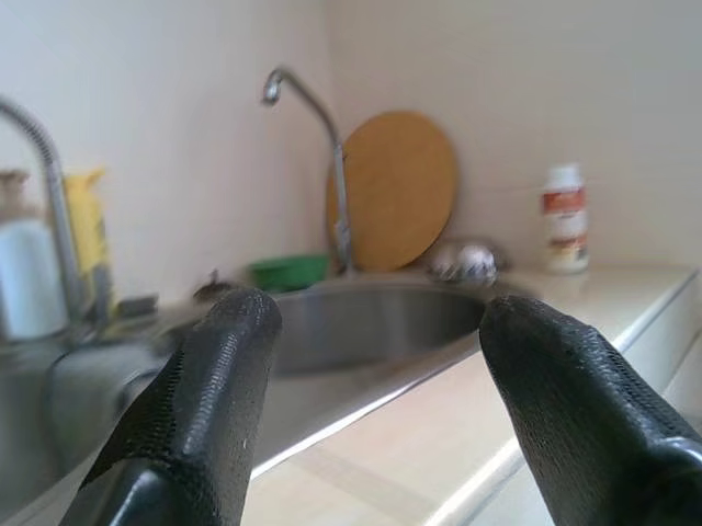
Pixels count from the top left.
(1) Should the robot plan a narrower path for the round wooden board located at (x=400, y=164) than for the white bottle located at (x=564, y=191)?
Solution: No.
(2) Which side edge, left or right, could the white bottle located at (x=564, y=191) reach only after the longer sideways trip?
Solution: Left.
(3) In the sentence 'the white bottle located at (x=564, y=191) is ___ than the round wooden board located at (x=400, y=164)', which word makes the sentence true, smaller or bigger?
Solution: Smaller.
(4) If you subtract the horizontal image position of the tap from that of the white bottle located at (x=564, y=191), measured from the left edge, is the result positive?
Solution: Yes.
